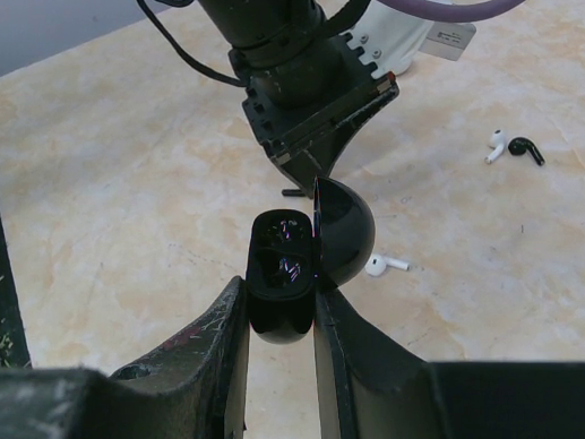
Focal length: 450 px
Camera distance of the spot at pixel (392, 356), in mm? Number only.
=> 82
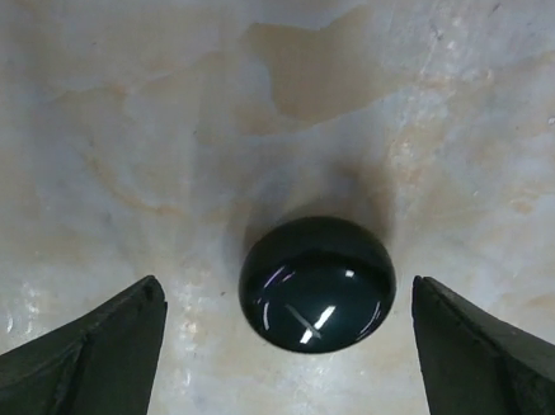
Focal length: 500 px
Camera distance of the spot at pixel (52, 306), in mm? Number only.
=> 171
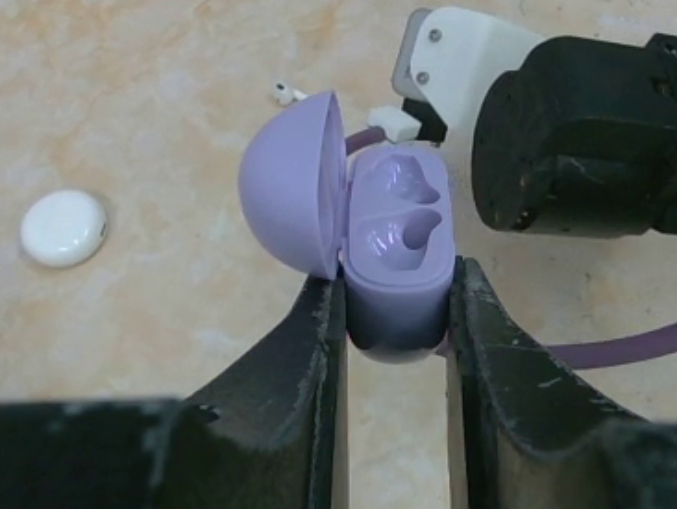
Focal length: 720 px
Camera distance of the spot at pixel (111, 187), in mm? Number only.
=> 475
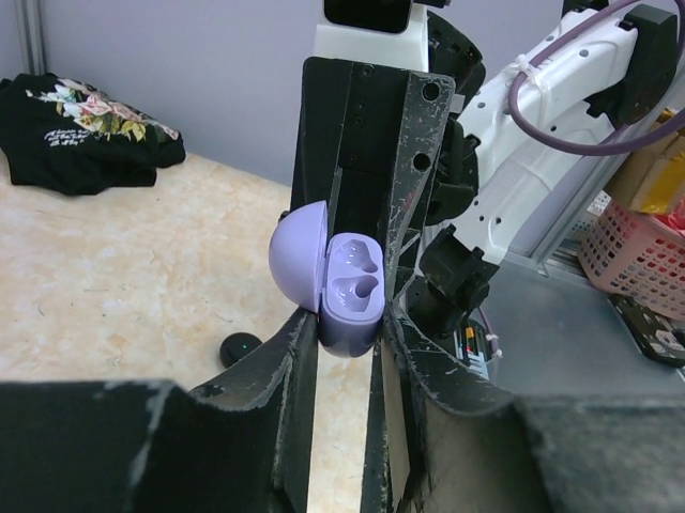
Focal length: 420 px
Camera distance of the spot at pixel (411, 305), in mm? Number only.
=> 592
